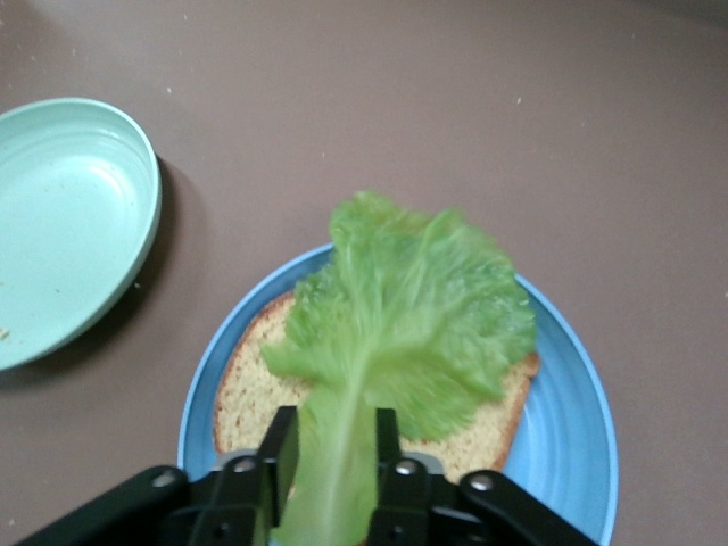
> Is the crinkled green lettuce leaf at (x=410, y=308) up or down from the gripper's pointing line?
Up
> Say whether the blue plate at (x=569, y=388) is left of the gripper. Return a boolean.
False
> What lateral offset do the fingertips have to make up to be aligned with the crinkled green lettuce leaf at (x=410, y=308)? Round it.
3 cm right
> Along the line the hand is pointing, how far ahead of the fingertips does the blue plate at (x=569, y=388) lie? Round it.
About 3 cm
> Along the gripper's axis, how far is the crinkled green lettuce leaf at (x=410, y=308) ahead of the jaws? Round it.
About 4 cm
